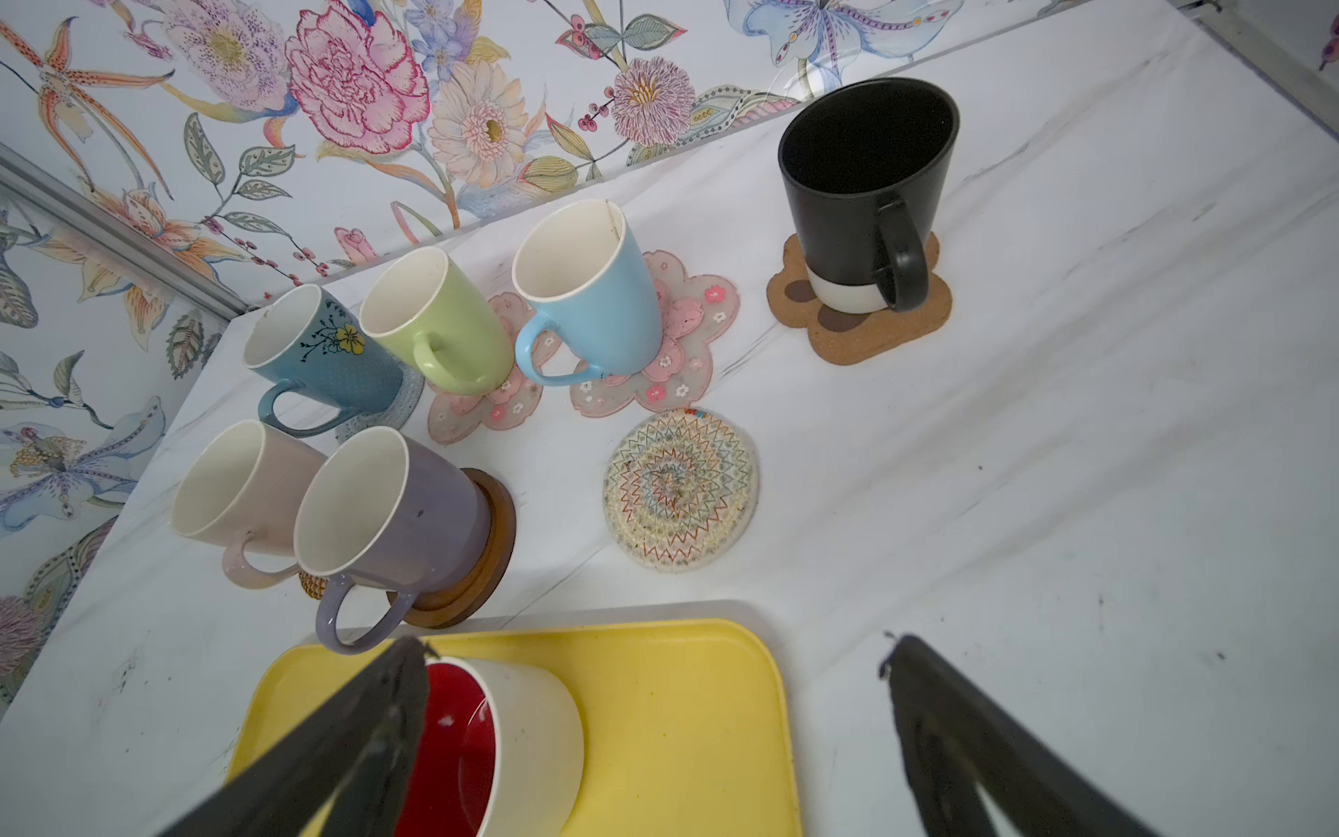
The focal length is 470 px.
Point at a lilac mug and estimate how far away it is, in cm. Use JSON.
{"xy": [388, 542], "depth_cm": 26.9}
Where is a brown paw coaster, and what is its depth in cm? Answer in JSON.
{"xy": [848, 338], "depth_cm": 31.2}
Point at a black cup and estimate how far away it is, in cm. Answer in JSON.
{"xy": [867, 146], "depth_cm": 28.7}
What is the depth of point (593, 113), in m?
0.513
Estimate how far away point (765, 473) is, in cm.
29.5
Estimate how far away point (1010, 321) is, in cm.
28.3
